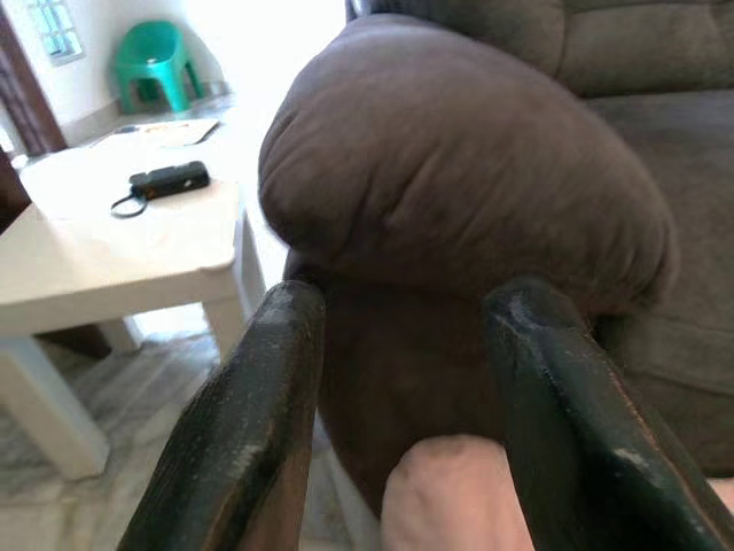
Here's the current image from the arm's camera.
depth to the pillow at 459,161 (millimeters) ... 233
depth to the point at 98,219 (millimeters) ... 676
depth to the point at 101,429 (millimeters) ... 806
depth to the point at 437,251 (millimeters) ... 244
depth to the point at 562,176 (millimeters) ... 242
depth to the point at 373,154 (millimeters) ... 233
